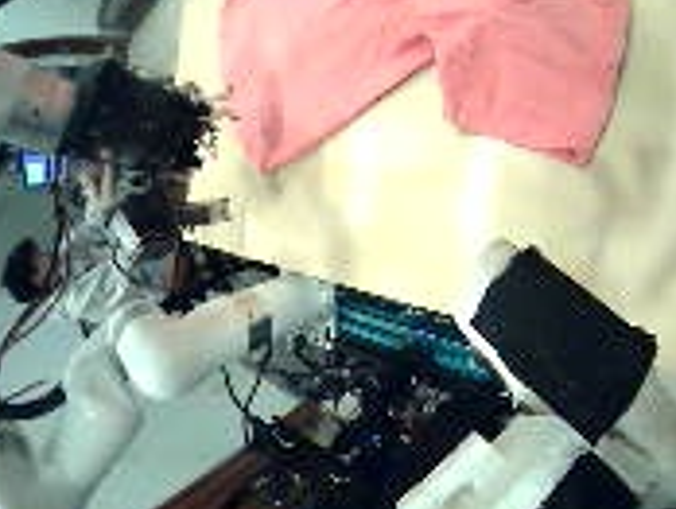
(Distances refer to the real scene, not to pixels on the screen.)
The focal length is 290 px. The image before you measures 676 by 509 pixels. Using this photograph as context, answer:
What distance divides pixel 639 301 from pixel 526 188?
0.531 ft

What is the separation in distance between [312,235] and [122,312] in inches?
11.29

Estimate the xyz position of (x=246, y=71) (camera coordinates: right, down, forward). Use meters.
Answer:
(-0.166, -0.322, 0.464)

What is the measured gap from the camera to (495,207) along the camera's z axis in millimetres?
273

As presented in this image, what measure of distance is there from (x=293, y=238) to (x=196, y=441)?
1.645 metres

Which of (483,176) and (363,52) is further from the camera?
(363,52)

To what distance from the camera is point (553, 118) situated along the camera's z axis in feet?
0.711

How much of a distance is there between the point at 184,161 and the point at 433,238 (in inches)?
12.03

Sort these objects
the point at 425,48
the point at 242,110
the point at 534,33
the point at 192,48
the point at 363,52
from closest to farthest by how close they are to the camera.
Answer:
the point at 534,33, the point at 425,48, the point at 363,52, the point at 242,110, the point at 192,48

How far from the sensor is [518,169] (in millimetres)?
249

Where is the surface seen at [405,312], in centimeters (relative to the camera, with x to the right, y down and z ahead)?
(10.2, 8.8, 42.7)

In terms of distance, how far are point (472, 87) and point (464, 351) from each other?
33.6 centimetres

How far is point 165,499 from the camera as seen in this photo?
3.375 feet

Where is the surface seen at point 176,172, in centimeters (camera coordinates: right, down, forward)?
(-19.7, -10.1, 33.1)

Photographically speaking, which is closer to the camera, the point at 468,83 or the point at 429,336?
the point at 468,83

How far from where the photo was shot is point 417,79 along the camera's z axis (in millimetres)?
294

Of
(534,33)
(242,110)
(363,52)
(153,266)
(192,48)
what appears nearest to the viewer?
(534,33)

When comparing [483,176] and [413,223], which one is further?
[413,223]

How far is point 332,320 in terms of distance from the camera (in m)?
0.519

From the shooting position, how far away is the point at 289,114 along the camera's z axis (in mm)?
425

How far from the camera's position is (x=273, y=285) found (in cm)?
47.2

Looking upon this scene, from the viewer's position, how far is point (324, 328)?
53.4 cm

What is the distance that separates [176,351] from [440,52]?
0.438 m
